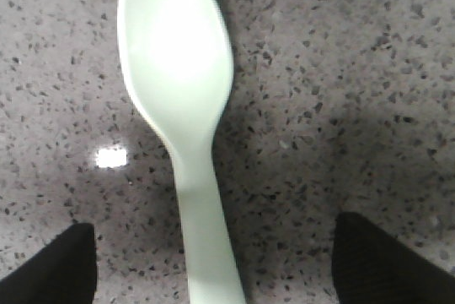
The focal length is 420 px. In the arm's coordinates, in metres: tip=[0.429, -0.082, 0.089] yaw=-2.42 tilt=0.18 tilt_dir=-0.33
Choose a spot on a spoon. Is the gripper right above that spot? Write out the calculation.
Spoon: at (173, 35)
Going straight down, the gripper lands at: (216, 232)
Error right in the picture ≈ -0.014 m
Error up in the picture ≈ 0.059 m
Picture right, in the arm's axes = (cos(yaw), sin(yaw)) = (cos(-2.42), sin(-2.42)) = (-0.751, -0.661)
Picture up, in the arm's axes = (-sin(yaw), cos(yaw)) = (0.661, -0.751)
Move = error right * picture right + error up * picture up = -0.014 * (-0.751, -0.661) + 0.059 * (0.661, -0.751) = (0.050, -0.035) m
Goal = tip + move = (0.429, -0.082) + (0.050, -0.035) = (0.479, -0.117) m
Distance to move = sqrt(0.050^2 + (-0.035)^2) = 0.061 m
Lined up (within 0.02 m)? 0.061 >= 0.02, so no
